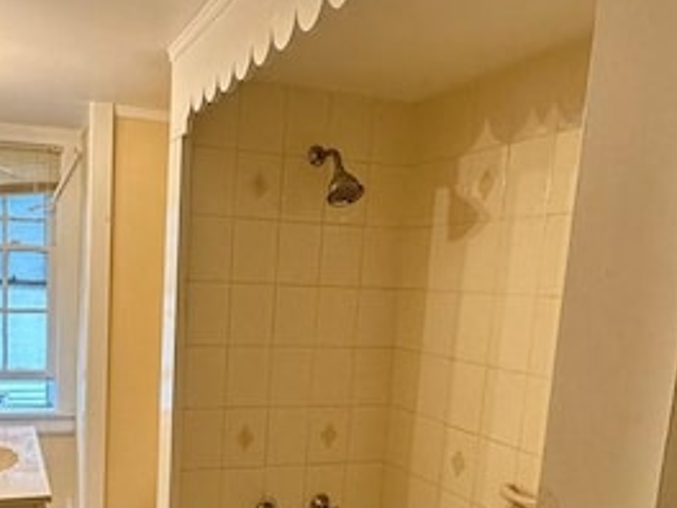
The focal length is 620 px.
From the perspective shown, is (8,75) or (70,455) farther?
(70,455)

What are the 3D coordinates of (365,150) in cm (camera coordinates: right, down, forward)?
(5, -32, 226)

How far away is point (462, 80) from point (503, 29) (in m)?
0.39

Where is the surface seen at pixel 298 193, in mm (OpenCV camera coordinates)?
(-161, -179, 2126)

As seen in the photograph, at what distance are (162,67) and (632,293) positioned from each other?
191 cm

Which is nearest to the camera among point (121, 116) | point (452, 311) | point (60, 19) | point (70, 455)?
point (60, 19)

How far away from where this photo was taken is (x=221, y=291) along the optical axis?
1980mm

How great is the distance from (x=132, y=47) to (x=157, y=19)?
0.85 feet

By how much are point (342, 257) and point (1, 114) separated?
1859 millimetres

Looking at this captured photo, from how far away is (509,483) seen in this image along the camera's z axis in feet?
5.95

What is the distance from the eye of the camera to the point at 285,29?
1383 millimetres

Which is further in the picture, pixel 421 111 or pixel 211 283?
pixel 421 111

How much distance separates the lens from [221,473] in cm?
195

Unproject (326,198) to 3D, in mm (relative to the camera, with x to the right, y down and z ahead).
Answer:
(-70, -159, 2132)

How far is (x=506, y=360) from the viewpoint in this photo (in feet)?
6.22

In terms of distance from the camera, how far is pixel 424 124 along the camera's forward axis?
2.32m

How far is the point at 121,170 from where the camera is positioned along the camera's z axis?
2728mm

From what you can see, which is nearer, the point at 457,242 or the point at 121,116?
the point at 457,242

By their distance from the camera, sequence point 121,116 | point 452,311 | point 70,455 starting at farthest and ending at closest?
point 70,455
point 121,116
point 452,311

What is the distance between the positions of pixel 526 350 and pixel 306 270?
71cm

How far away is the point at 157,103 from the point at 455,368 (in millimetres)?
1644

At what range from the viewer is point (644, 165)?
0.69 metres

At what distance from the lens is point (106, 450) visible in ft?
8.61
